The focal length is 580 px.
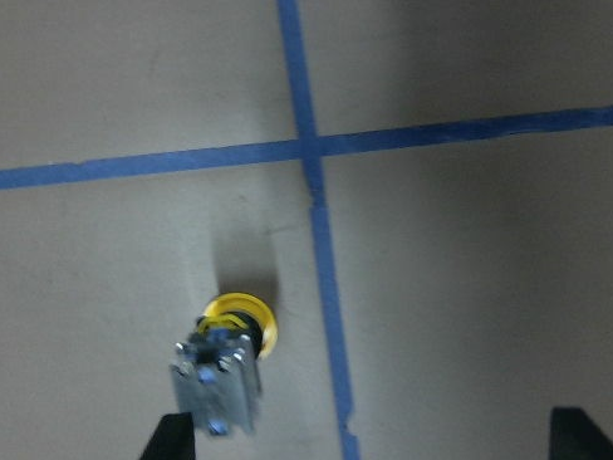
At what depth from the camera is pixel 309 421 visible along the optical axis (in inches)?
12.92

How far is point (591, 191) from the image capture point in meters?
0.293

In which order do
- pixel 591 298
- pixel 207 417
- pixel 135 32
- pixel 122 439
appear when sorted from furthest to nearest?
1. pixel 122 439
2. pixel 591 298
3. pixel 135 32
4. pixel 207 417

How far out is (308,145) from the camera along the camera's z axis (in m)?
0.292

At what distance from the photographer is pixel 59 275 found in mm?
313

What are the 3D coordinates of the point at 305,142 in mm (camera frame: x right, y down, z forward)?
(0, -44, 292)

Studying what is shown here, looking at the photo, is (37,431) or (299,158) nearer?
(299,158)

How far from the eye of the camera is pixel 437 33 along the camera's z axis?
10.94 inches

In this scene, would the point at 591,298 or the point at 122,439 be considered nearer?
the point at 591,298

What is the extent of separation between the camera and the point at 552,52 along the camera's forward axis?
0.278m

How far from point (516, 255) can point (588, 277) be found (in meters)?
0.040

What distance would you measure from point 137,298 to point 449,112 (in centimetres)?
18.9

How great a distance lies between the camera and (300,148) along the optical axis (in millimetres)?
293

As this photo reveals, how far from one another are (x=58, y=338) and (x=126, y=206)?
3.32 inches

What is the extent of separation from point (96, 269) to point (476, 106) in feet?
0.701

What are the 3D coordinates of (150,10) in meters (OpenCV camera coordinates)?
(-0.075, -0.106, 0.280)

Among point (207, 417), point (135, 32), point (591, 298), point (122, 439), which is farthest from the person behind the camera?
point (122, 439)

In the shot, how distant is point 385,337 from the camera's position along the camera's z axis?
0.315 meters

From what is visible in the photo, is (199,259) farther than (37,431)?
No

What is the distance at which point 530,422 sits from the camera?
0.324 meters

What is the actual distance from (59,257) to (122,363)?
0.067 meters

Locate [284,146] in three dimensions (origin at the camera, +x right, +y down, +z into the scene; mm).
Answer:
(-11, -42, 293)

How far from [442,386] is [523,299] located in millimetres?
65
